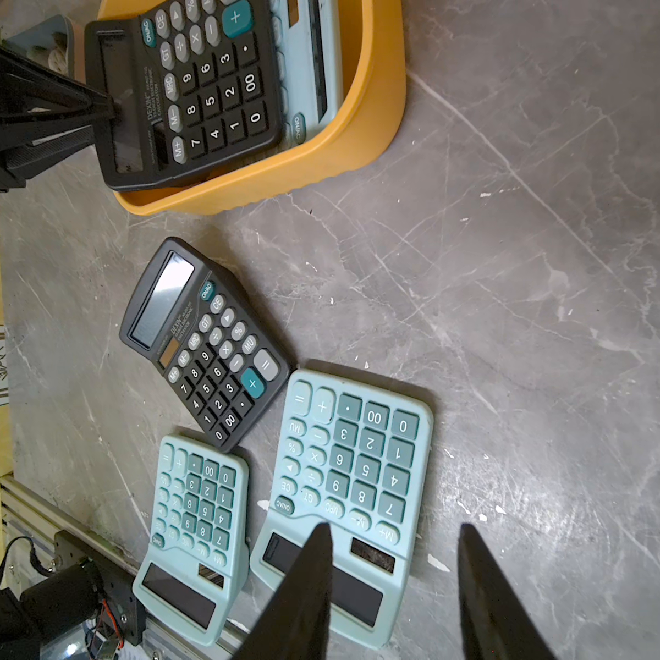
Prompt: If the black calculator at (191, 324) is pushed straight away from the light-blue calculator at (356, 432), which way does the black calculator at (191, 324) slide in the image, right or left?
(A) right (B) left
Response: B

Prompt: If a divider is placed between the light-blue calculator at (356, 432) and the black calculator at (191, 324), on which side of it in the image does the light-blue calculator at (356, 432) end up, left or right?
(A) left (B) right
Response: B

